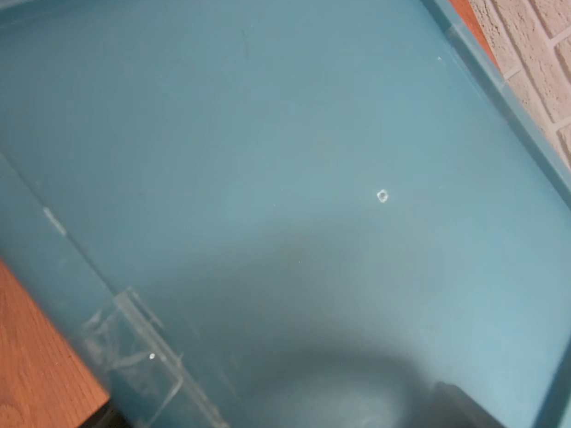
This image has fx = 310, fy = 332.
Need depth of pixel column 291, row 388 from the camera. Give it in m. Leave out the unit.
Answer:
0.080
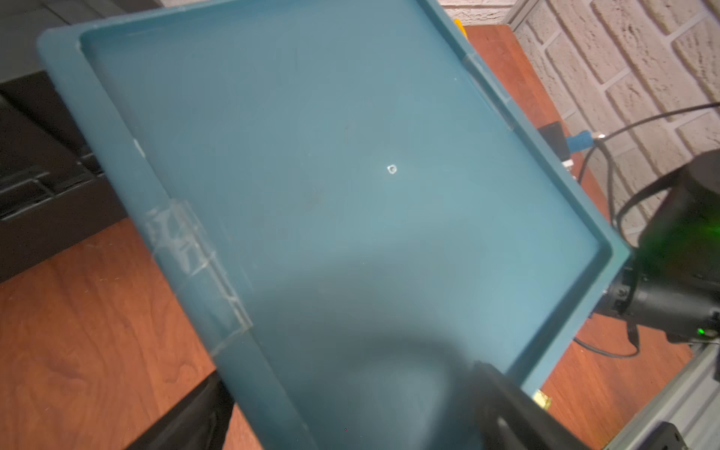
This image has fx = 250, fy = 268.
Need depth of pixel column 370, row 156 from the camera. Give it in m. Leave out the unit.
Answer:
0.119
